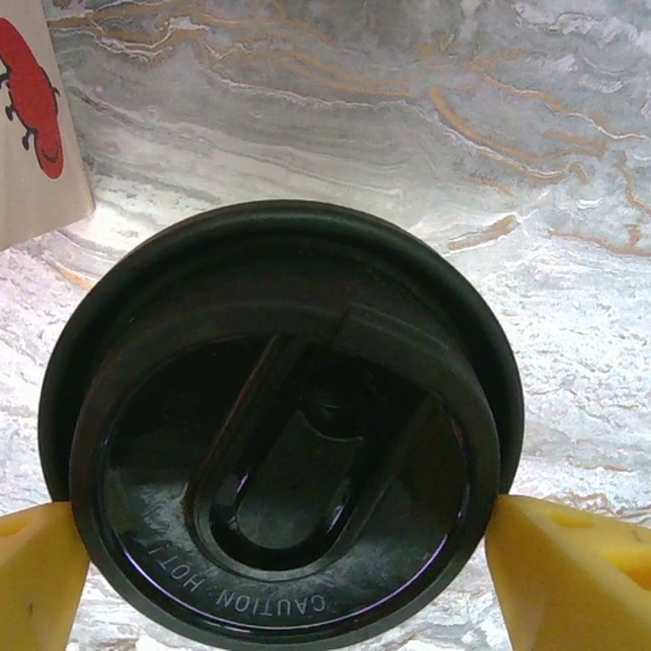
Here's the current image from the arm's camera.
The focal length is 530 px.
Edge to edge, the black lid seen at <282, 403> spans 8 cm.
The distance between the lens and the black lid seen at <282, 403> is 8 cm.
